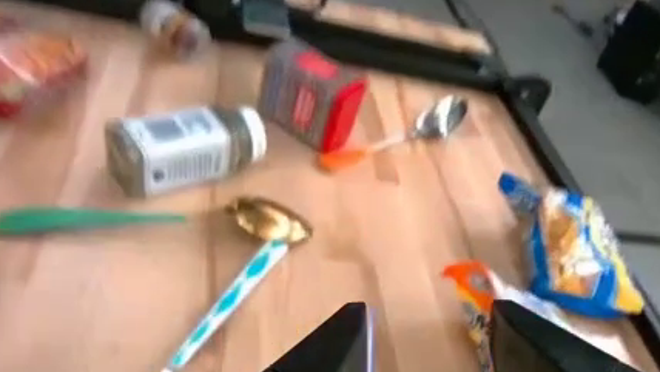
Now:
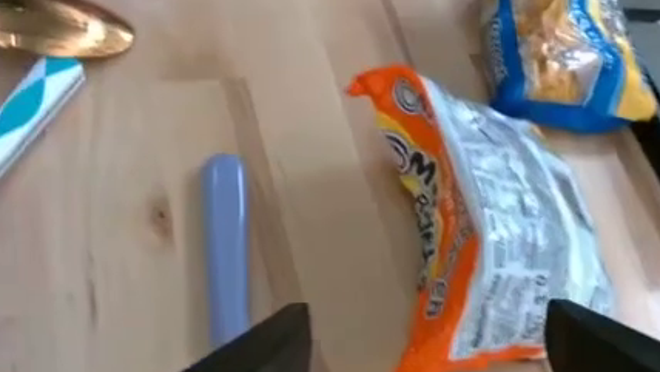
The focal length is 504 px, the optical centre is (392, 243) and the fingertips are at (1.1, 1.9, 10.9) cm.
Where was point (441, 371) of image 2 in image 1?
out of view
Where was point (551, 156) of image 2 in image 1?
[570, 328]
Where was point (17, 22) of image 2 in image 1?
[259, 220]
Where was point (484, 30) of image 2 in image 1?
[523, 245]
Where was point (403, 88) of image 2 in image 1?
[475, 275]
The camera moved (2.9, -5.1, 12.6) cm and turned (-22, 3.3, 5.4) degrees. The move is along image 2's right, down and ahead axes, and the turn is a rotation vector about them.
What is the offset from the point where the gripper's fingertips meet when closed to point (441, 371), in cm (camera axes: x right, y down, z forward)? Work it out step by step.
Same point in image 1: out of view, so can't triangulate
Estimated depth: about 17.5 cm
Right of the camera = (x - centre x) * depth / focal length = (441 - 392) * 17.5 / 504 = 1.7 cm
Down from the camera = (y - centre y) * depth / focal length = (371 - 243) * 17.5 / 504 = 4.4 cm
From the fingertips = (right, down, depth) - fingertips = (1.7, 4.4, 17.5) - (1.1, 1.9, 10.9) = (0.6, 2.5, 6.6) cm
Between the fingers? no
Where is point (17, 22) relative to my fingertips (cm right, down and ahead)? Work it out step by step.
Same point in image 1: (259, 220)
Lens distortion: small
Without the rotation = (259, 220) rotated by (22, -3.3, -5.4) degrees = (201, 26)
Disparity in x = 201 - 17 = 184 px
Pixels from centre = 201 - 392 = -191 px
Depth = (focal length * move right - pixels from centre * move ahead) / disparity = (504 * 2.9 - (-191) * 12.6) / 184 = (1461.6 - (-2406.6)) / 184 = 3868.2 / 184 = 21.0 cm
Right of the camera: about -15.9 cm
Down from the camera: about -9.4 cm
From the fingertips = (right, down, depth) - fingertips = (-15.9, -9.4, 21.0) - (1.1, 1.9, 10.9) = (-17.0, -11.3, 10.1) cm
Between the fingers? no
